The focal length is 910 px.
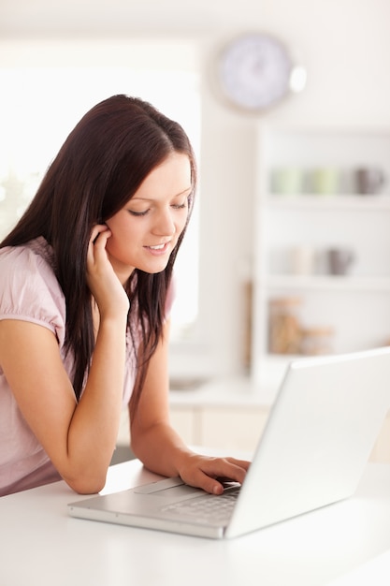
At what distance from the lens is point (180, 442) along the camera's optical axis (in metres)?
1.73

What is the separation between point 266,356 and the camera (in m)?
3.95

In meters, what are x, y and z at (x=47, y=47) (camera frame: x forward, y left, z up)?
(4.06, 0.66, 1.09)

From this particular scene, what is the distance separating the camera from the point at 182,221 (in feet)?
5.67

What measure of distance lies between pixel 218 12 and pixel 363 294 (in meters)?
1.38

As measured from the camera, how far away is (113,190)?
164 cm

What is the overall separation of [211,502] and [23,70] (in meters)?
3.13

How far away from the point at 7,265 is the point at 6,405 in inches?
9.9

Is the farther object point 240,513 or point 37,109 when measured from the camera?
point 37,109

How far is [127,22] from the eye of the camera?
402 centimetres

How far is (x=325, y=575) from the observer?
1.10m

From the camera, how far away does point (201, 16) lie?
3.99 metres

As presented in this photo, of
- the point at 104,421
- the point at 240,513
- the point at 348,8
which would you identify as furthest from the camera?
the point at 348,8

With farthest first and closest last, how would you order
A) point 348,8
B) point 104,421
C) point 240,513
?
1. point 348,8
2. point 104,421
3. point 240,513

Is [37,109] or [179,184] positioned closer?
[179,184]

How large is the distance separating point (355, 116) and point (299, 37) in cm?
42

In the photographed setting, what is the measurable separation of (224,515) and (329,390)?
0.77 ft

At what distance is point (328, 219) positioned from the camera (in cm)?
398

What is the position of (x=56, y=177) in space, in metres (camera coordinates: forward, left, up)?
(1.69, 0.26, 0.21)

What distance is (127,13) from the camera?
4016 mm

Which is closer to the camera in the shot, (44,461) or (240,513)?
(240,513)

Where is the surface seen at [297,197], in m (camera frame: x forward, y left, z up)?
(3.84, -0.43, 0.40)

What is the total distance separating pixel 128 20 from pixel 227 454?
2.71m
